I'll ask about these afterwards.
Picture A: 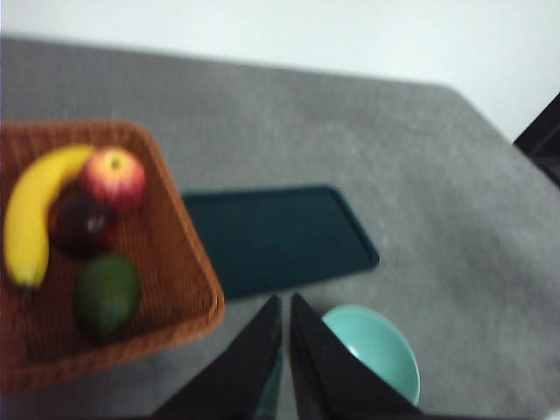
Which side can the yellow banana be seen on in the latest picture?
left
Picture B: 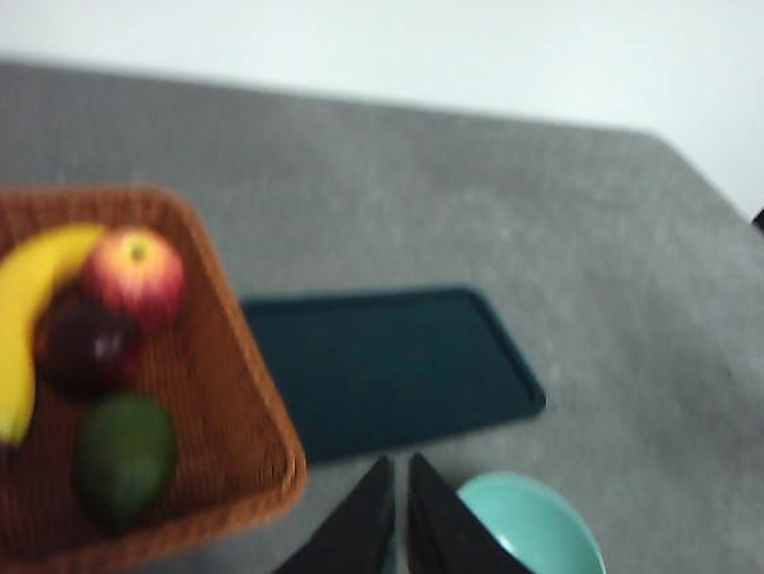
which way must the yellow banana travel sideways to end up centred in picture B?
right
